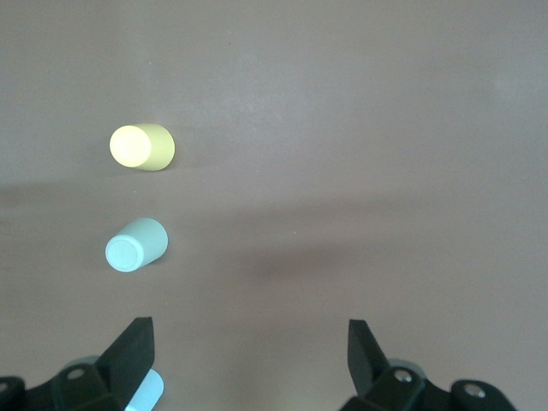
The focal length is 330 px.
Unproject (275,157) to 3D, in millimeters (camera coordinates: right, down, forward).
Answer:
(-1, -80, 532)

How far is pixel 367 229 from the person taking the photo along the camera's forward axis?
551mm

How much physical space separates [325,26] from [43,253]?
59.2cm

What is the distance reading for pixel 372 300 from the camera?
570mm

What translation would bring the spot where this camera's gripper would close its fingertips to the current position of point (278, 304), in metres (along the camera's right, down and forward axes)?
(0.015, 0.109, 0.409)

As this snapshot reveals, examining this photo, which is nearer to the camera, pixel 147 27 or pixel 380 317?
pixel 147 27

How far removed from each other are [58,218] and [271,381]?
0.464 meters

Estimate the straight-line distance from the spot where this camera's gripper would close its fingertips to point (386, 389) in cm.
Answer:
7.8

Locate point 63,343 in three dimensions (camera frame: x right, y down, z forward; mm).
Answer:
(-380, 245, 587)

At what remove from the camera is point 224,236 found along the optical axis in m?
0.554

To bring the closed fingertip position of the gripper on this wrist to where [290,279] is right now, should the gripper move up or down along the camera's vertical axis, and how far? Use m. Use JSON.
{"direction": "down", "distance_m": 0.064}

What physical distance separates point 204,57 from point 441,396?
1.717 ft

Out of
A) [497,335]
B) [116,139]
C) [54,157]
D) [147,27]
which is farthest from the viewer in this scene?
[497,335]

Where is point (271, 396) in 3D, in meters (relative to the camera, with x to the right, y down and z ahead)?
(-0.008, 0.348, 0.602)

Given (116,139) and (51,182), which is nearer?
(116,139)

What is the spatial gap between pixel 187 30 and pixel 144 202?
10.93 inches

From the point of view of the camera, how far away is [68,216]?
549 mm

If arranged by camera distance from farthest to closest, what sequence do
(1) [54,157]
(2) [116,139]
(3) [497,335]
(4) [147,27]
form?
(3) [497,335] > (1) [54,157] > (4) [147,27] > (2) [116,139]

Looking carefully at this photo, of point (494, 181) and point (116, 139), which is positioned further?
point (494, 181)

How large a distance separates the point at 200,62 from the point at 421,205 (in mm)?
421

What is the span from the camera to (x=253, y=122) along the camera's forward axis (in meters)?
0.523

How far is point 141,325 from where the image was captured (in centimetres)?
14.0

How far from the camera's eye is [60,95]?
0.516 m

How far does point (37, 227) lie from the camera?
0.552 m

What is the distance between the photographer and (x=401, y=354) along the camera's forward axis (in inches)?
23.11

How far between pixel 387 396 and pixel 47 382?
0.379 ft

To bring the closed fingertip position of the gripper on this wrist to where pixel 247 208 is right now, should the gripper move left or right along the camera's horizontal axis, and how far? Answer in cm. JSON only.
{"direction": "left", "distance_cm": 3.6}
